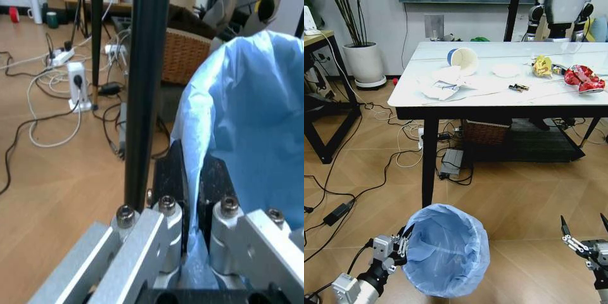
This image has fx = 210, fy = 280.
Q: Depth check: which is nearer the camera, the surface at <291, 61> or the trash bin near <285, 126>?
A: surface at <291, 61>
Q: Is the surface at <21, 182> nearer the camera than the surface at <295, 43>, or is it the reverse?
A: surface at <295, 43>
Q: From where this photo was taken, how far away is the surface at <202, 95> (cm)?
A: 10.1
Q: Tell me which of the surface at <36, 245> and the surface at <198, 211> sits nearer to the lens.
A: surface at <198, 211>
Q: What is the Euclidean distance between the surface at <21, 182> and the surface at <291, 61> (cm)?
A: 78.9
